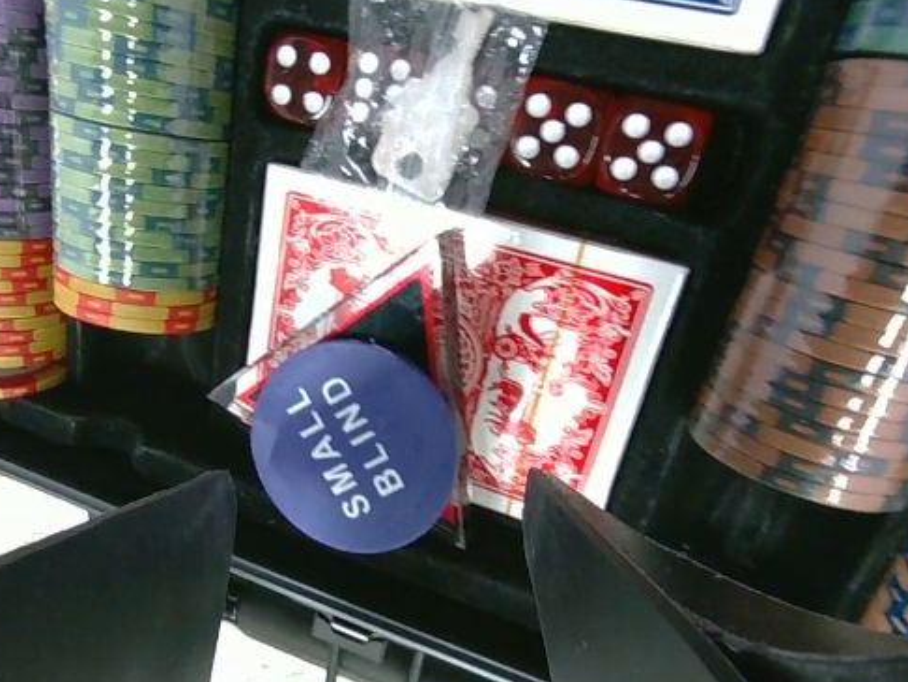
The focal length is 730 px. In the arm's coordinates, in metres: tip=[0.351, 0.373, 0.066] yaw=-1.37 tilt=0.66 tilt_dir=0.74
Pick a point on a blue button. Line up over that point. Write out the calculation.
Blue button: at (355, 441)
Going straight down, the gripper lands at: (391, 476)
Gap right in the picture ≈ -0.009 m
Gap up in the picture ≈ 0.007 m
Picture right, in the arm's axes = (cos(yaw), sin(yaw)) = (cos(-1.37), sin(-1.37)) = (0.199, -0.980)
Picture up, in the arm's axes = (-sin(yaw), cos(yaw)) = (0.980, 0.199)
Move = gap right * picture right + gap up * picture up = -0.009 * (0.199, -0.980) + 0.007 * (0.980, 0.199) = (0.005, 0.010) m
Goal = tip + move = (0.351, 0.373) + (0.005, 0.010) = (0.356, 0.383) m
Distance to move = sqrt(0.005^2 + 0.010^2) = 0.011 m
Already lined up (within 0.02 m)? 0.011 < 0.02, so yes
